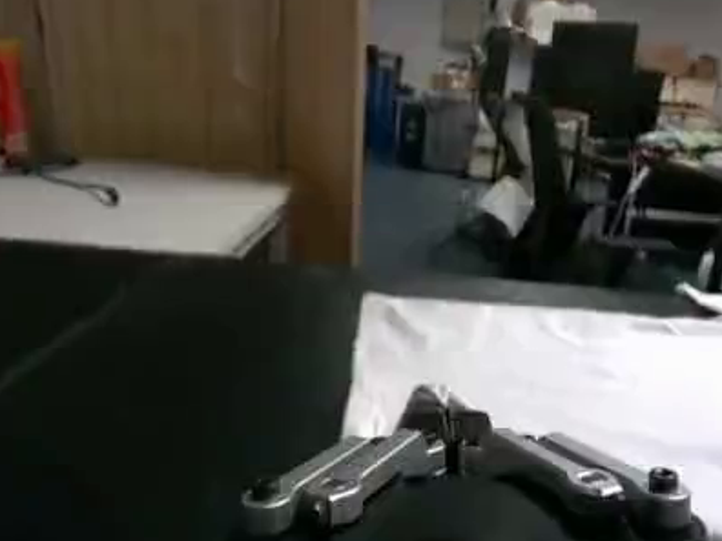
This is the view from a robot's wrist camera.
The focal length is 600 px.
Operator: In this picture, how far from the camera is the surface at (192, 266)? Roughly is fine. Reply in plain English.
Robot: The distance from the camera to the surface at (192, 266) is 67 centimeters.
Operator: How much distance separates the camera from the surface at (17, 430)? Roughly is fine. Reply in plain English.
Robot: Looking through the camera, the surface at (17, 430) is about 37 centimeters away.
Operator: What's the depth to the surface at (660, 155)? Roughly is fine. Reply in plain English.
Robot: Relative to the camera, the surface at (660, 155) sits at a depth of 209 centimeters.
Operator: Which one is more distant from the lens: the T-shirt at pixel (713, 396) or the surface at (682, 303)? Reply in plain English.
Robot: Of the T-shirt at pixel (713, 396) and the surface at (682, 303), the more remote from the camera is the surface at (682, 303).
